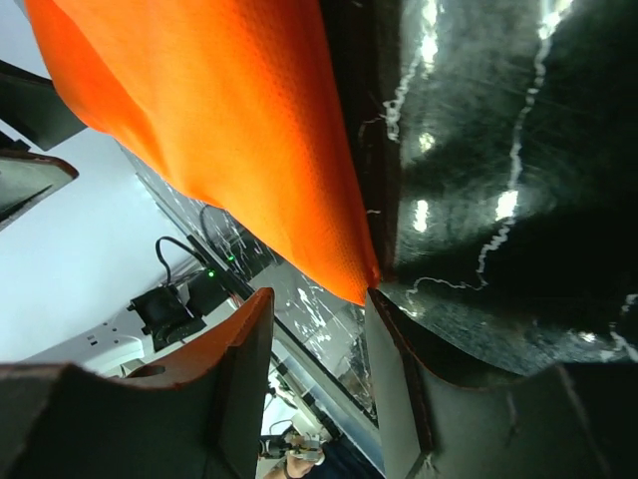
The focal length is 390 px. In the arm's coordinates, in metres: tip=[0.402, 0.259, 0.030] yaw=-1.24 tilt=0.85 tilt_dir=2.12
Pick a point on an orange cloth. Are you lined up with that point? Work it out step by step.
Orange cloth: pixel (215, 90)
Where the gripper would land, going straight down: (324, 289)
Error right in the image ≈ -0.035 m
Error up in the image ≈ 0.072 m
Image right, in the arm's axes = (cos(yaw), sin(yaw)) = (cos(-1.24), sin(-1.24)) = (0.325, -0.946)
Image up, in the arm's axes = (-sin(yaw), cos(yaw)) = (0.946, 0.325)
Move = error right × image right + error up × image up = -0.035 × (0.325, -0.946) + 0.072 × (0.946, 0.325) = (0.057, 0.057) m
Goal = tip + move = (0.402, 0.259) + (0.057, 0.057) = (0.459, 0.316) m
Distance to move = √(0.057² + 0.057²) = 0.081 m
Lined up (within 0.02 m)? 0.081 ≥ 0.02, so no
